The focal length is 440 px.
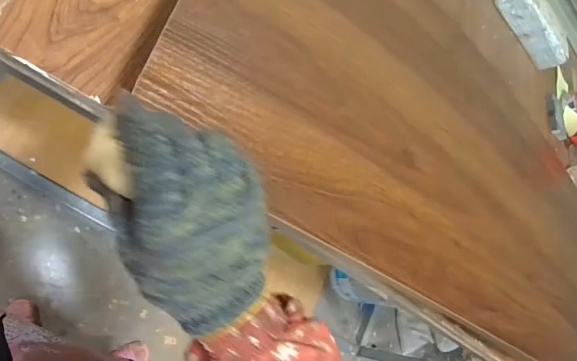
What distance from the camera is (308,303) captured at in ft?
4.980

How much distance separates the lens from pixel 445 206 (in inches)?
17.18

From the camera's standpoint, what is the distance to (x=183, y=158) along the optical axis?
21.9 cm

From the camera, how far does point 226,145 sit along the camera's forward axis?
24.0cm

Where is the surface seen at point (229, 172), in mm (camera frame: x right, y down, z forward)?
(-32, -4, 234)

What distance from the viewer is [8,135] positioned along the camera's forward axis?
3.274 ft

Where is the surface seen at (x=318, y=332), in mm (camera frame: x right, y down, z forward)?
(26, 107, 302)

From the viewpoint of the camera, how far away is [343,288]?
4.963 feet

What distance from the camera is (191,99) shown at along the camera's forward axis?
0.298m

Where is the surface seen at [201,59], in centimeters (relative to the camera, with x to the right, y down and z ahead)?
(-6.1, -8.9, 30.9)

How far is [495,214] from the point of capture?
0.492m

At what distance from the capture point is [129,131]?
208 mm
